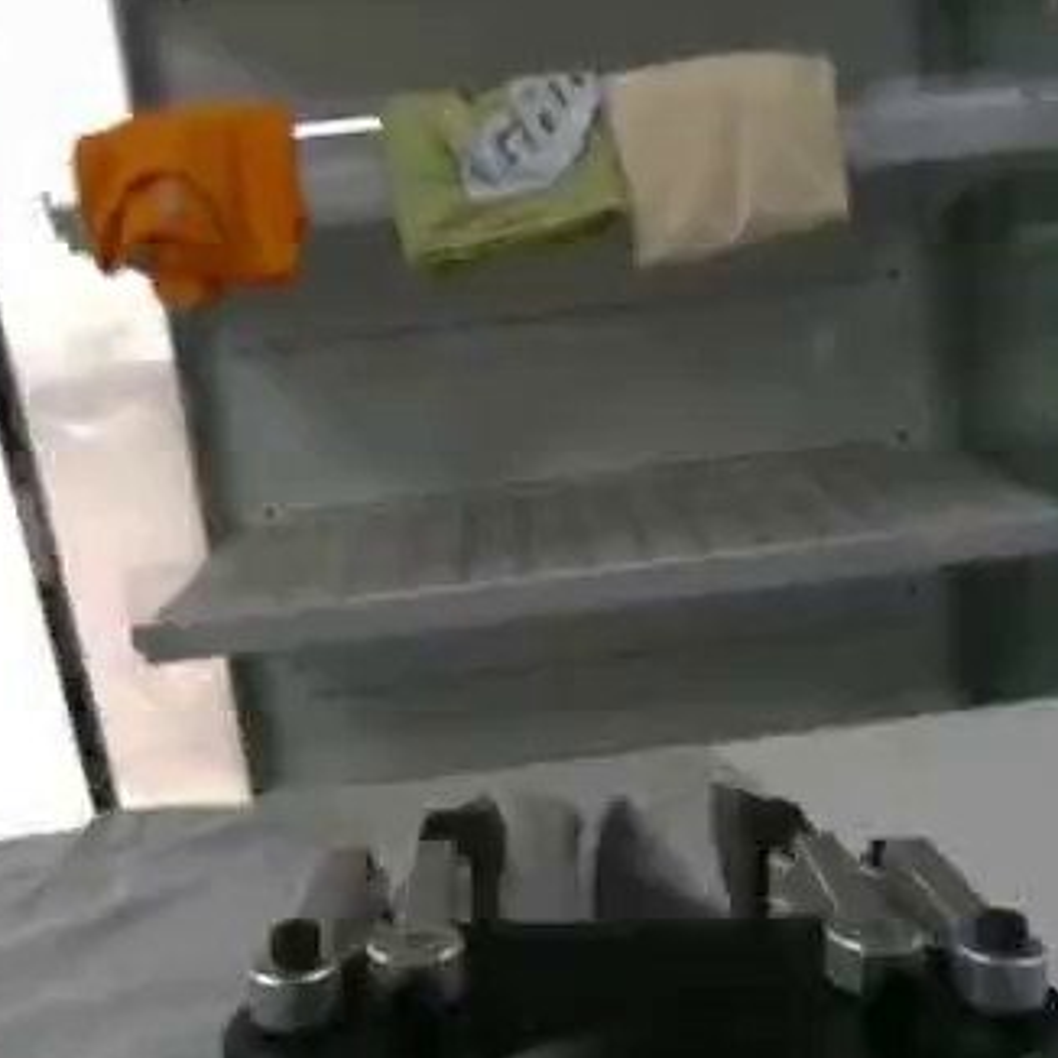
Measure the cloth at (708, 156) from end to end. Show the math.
True size ~ 18.6 cm
Opposite edges: (623, 171), (837, 135)
Size in pixels = sqrt((837 - 623)**2 + (171 - 135)**2) = 217 px
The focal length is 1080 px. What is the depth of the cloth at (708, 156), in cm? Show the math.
Depth = focal length * true size / size in pixels = 1080 * 18.6 / 217 = 92.6 cm
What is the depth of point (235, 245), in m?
0.882
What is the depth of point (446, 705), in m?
1.384
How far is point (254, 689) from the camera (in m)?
1.365
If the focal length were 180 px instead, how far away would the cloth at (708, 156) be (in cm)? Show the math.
Depth = focal length * true size / size in pixels = 180 * 18.6 / 217 = 15.4 cm
